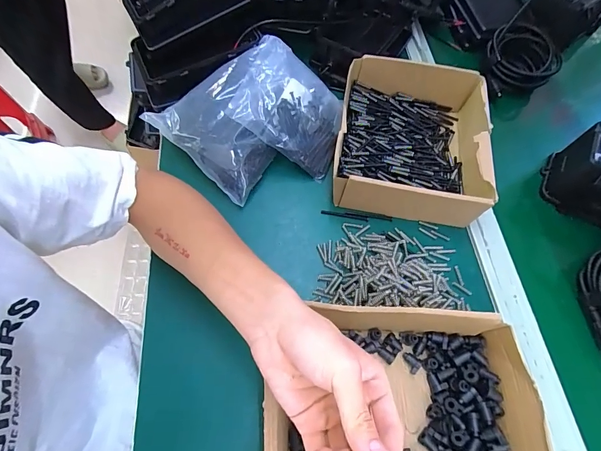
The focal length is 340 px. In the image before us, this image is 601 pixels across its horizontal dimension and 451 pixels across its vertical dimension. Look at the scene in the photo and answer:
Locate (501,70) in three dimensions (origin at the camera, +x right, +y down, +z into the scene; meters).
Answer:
(0.323, -0.249, 0.553)

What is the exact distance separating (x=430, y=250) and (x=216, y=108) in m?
0.323

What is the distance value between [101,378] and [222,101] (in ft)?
1.233

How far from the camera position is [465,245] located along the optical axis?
0.433 m

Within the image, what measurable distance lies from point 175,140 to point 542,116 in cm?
91.4

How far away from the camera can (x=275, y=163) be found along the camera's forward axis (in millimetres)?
462

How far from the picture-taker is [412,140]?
18.95 inches

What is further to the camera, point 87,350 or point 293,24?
point 293,24

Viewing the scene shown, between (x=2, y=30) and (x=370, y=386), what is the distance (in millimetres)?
1276

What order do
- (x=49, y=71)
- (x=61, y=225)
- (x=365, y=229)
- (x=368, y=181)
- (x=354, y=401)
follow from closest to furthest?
(x=354, y=401), (x=61, y=225), (x=368, y=181), (x=365, y=229), (x=49, y=71)

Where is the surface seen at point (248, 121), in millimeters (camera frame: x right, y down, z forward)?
(-62, -125, 415)

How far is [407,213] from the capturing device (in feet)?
1.428

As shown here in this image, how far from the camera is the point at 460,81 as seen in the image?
0.480 meters

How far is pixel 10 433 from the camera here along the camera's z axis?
0.288 m

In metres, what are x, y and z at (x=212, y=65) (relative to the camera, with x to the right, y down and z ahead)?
(-0.121, -0.220, 0.474)

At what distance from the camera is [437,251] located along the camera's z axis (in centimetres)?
42.7

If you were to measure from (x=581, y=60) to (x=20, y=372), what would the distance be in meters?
1.112

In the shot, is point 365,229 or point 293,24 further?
point 293,24

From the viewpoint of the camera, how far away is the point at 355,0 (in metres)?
0.555

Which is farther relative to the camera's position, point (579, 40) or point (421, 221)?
point (579, 40)

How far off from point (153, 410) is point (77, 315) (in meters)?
0.129

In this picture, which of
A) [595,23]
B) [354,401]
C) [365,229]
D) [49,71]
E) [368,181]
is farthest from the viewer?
[49,71]

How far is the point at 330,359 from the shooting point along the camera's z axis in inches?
8.53
